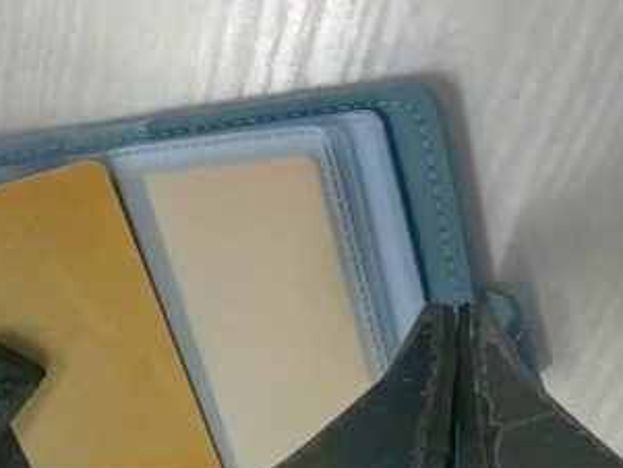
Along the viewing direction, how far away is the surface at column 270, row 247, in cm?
17.4 centimeters
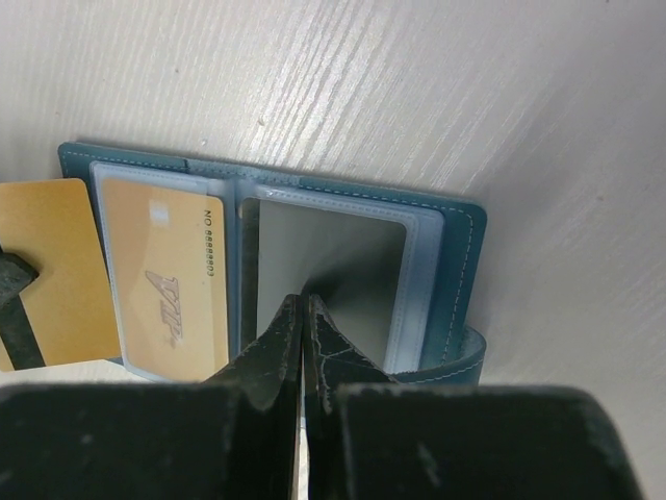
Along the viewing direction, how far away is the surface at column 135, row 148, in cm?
16.5 centimeters
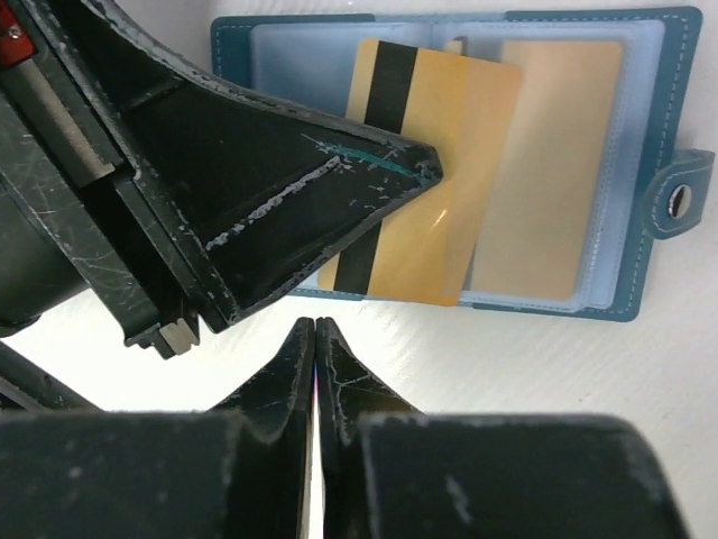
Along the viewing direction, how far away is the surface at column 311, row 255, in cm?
14.3 centimeters
